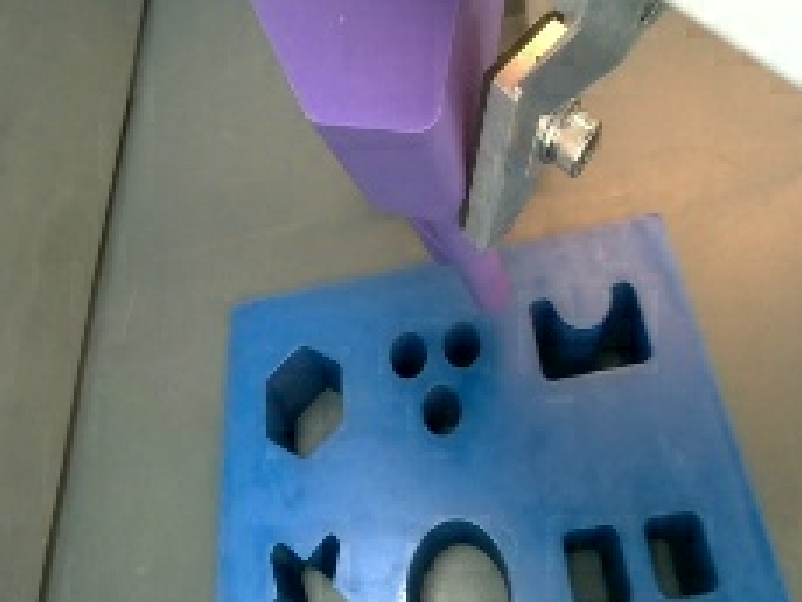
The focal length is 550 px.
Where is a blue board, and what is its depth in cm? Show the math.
Position in the image: (586, 425)
Edges: (225, 449), (737, 449)
Size in the image = 737 - 225 = 512 px
Actual size ~ 22.9 cm
Depth = focal length * actual size / size in the image = 550 * 22.9 / 512 = 24.6 cm
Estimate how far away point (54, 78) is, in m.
0.417
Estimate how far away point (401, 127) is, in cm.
11.4
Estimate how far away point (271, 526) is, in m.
0.251
